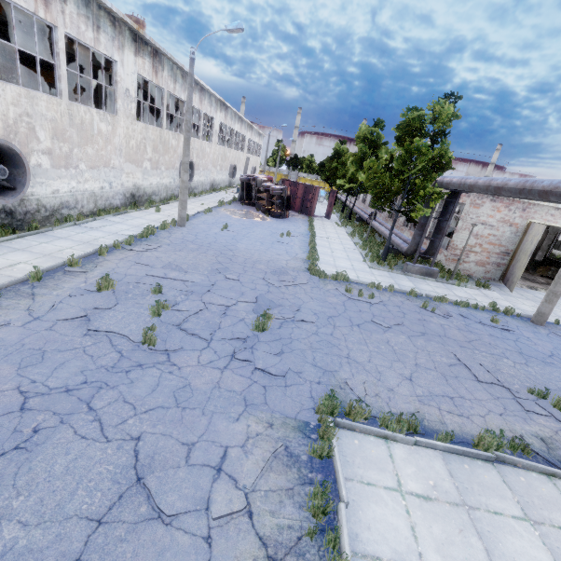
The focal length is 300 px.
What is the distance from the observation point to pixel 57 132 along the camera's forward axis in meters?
13.1

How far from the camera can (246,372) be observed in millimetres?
6662

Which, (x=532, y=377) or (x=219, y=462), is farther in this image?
(x=532, y=377)

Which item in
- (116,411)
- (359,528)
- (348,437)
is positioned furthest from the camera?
(348,437)

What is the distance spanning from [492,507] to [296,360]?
4.29 m

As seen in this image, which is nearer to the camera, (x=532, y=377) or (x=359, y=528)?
(x=359, y=528)

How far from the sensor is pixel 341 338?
29.1 feet

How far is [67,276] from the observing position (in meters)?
9.29

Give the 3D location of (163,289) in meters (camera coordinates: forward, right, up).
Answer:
(9.53, -3.78, -0.29)

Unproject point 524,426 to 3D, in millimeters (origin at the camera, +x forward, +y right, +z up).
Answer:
(6761, 5432, -3257)

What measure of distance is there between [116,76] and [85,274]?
1300 cm

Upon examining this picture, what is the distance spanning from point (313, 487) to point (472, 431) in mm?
3927

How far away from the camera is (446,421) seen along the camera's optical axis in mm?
6419

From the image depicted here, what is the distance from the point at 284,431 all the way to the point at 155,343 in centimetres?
347

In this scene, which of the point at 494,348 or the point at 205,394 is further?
the point at 494,348

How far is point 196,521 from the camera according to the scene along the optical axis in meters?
3.79

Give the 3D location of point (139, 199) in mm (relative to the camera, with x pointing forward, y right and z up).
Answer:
(20846, -9975, 5682)

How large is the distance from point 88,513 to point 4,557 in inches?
30.7

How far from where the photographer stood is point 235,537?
3713mm

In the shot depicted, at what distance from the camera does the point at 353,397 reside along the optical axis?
657cm

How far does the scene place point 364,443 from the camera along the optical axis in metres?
5.47

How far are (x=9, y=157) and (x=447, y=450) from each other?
53.6 feet

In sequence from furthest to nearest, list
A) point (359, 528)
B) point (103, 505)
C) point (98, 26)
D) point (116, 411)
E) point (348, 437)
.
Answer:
point (98, 26) > point (348, 437) > point (116, 411) > point (359, 528) > point (103, 505)
